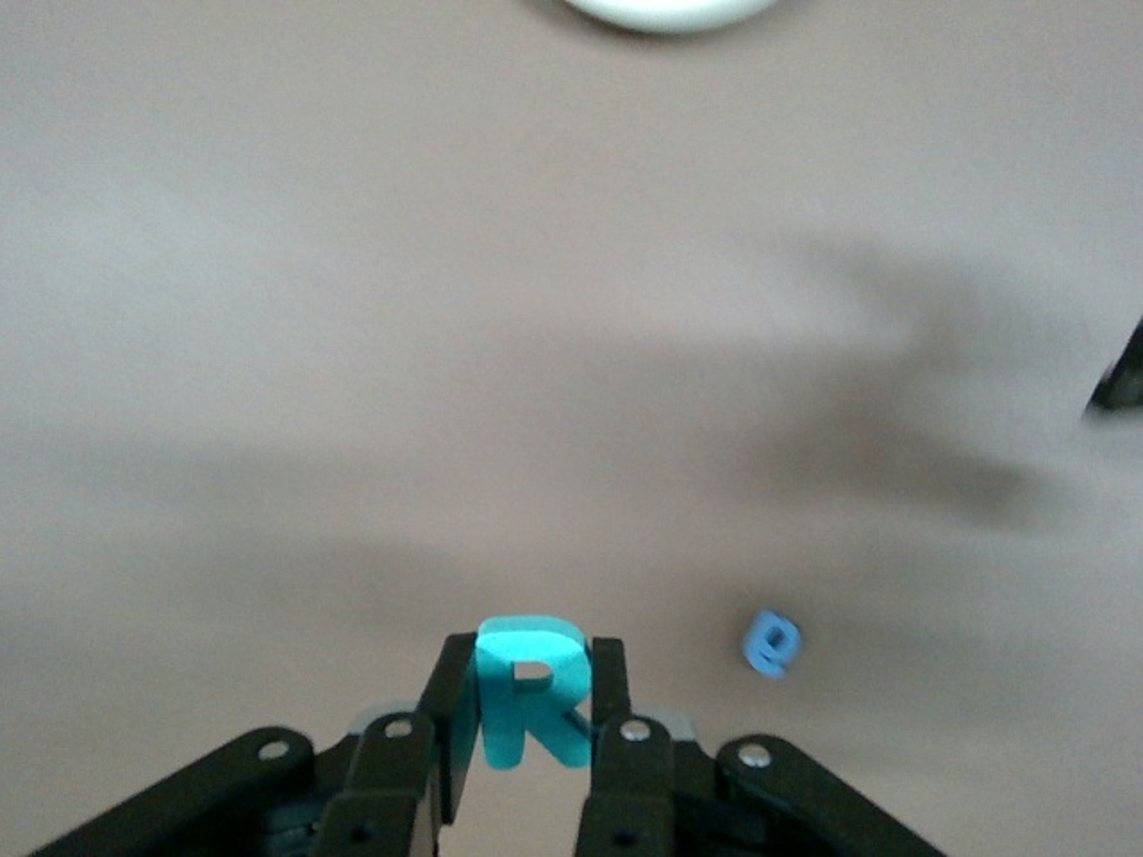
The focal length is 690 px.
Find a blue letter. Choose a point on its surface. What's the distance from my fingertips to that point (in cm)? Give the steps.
Where the fingertips would meet: at (533, 697), depth ≈ 16.4 cm
Blue letter: at (770, 645), depth ≈ 38.2 cm
Forward = object depth - fingertip depth = 38.2 - 16.4 = 21.8 cm
Right of the fingertips ≈ 11.8 cm
Down from the fingertips ≈ 5.4 cm
Total distance = √(forward² + right² + down²) = √(21.8² + 11.8² + 5.4²) = 25.4 cm
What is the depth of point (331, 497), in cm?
38.5
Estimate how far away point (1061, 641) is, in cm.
39.0
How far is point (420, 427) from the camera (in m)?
0.382
